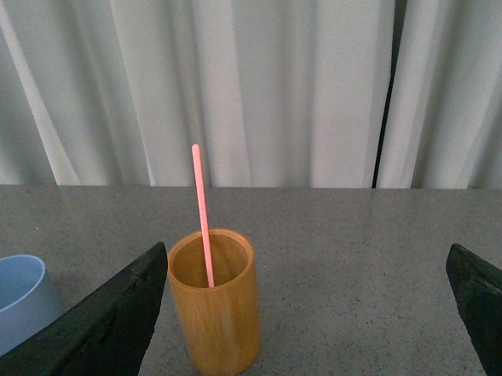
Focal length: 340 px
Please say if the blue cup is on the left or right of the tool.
Left.
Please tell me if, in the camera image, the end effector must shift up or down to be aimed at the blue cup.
Down.
